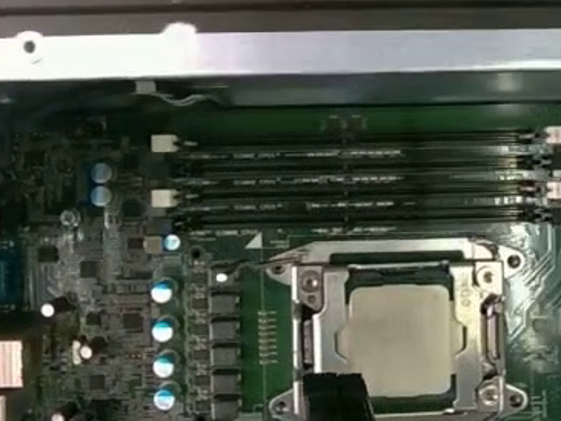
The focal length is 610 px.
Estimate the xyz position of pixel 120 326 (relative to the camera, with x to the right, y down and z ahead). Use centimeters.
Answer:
(-6.3, 4.6, 24.7)

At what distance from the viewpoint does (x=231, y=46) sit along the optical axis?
0.300 feet

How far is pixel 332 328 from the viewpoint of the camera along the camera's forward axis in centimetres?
23.9

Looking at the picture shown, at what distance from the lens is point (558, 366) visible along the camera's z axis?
0.808 feet

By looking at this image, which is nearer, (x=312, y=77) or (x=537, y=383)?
(x=312, y=77)

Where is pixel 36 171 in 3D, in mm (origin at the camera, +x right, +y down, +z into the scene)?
(-97, -16, 243)

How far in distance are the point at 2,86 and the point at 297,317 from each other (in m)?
0.163

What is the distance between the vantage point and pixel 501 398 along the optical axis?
0.242m

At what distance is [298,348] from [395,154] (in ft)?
0.277

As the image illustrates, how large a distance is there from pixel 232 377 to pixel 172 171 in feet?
0.272

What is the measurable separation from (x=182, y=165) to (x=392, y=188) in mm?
82

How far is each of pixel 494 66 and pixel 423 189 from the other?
0.495ft

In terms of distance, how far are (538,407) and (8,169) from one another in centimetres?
23.2

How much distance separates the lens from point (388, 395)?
0.787ft

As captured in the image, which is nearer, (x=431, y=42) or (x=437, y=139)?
(x=431, y=42)

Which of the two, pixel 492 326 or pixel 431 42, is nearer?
pixel 431 42

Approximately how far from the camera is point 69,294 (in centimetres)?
24.6

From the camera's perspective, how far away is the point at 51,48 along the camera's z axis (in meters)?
0.092

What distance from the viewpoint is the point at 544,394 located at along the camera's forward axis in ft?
0.811

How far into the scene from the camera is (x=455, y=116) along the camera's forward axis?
0.238 m

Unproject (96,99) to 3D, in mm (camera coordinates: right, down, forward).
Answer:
(-61, -37, 203)
